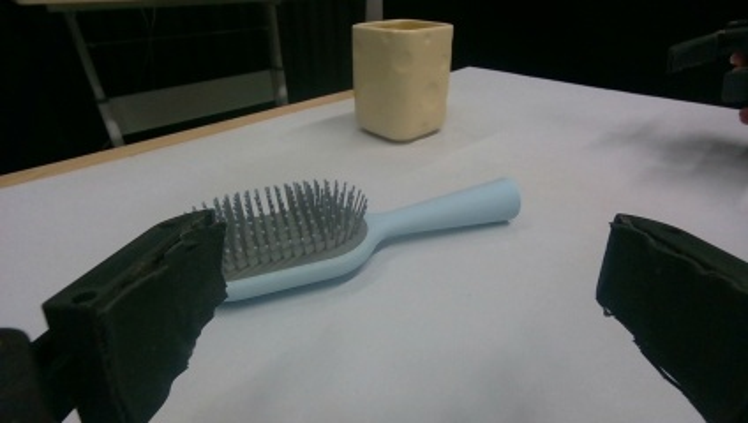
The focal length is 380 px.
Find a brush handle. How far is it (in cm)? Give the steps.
Position in the image: (487, 203)
Edges: (442, 195), (451, 227)
Size in the image = √((451 − 442)² + (227 − 195)²) = 33 px
Real size ≈ 2.3 cm
Distance from the camera = focal length × real size ÷ size in the image = 380 × 2.3 ÷ 33 = 26.5 cm
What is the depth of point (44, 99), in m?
1.287
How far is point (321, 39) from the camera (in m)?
2.296
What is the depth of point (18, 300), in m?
0.214
